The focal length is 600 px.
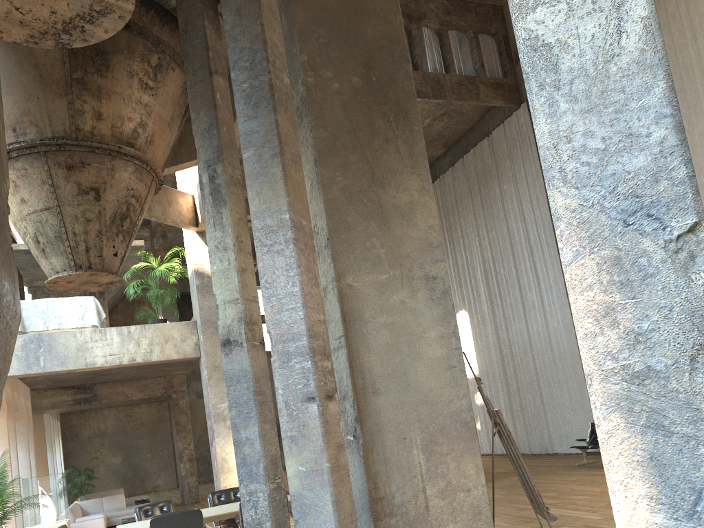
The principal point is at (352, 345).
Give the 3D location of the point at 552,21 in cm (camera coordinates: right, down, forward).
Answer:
(51, -83, 154)

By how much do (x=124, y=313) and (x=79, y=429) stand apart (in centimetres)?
531

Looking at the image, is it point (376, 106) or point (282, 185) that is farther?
point (376, 106)

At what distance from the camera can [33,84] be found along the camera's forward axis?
236 inches

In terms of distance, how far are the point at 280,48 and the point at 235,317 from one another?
242cm

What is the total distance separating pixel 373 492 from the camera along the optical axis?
479 centimetres

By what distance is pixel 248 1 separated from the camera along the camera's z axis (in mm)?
4345

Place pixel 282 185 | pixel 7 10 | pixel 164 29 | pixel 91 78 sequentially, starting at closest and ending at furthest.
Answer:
pixel 7 10, pixel 282 185, pixel 91 78, pixel 164 29

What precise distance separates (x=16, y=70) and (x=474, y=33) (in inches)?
481

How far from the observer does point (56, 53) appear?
19.6 ft

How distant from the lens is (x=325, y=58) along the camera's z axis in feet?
17.5

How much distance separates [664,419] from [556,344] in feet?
45.6

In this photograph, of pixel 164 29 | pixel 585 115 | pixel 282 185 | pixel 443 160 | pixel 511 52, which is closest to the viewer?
pixel 585 115

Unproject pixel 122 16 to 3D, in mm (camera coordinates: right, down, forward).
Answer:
(-1079, -1546, 2834)

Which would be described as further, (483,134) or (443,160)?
(443,160)

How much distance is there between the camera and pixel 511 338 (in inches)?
639

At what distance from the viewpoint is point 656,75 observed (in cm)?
144

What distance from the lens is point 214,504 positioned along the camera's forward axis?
9.46 metres

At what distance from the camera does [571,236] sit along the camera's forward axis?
1.50 m

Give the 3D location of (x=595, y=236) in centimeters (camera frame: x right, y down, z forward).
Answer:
(59, -27, 148)

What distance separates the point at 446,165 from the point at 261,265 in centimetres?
1576

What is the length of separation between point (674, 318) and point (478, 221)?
16394mm
